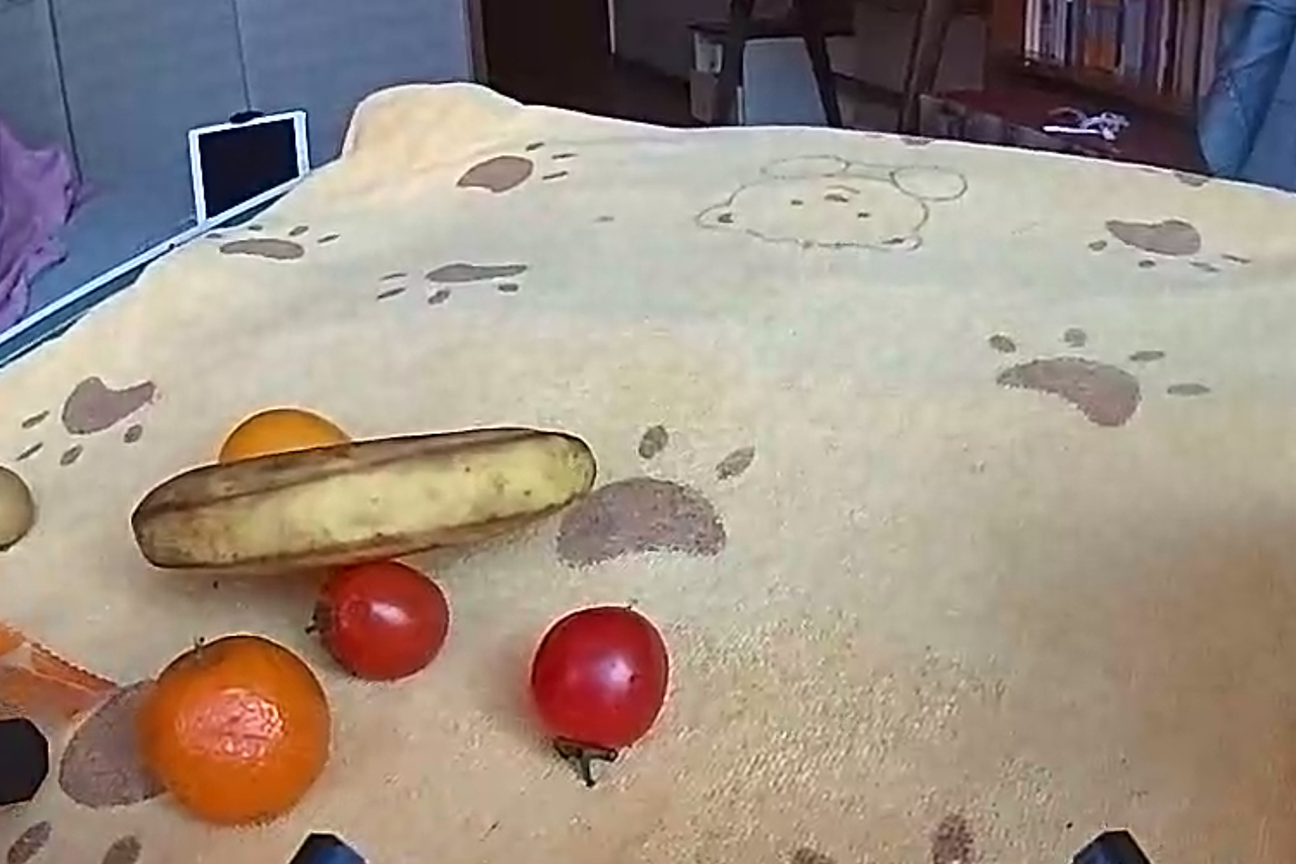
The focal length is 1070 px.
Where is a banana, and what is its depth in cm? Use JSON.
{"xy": [389, 495], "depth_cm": 22.2}
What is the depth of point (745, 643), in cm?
24.1
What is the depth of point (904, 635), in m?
0.239
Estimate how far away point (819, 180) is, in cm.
47.0
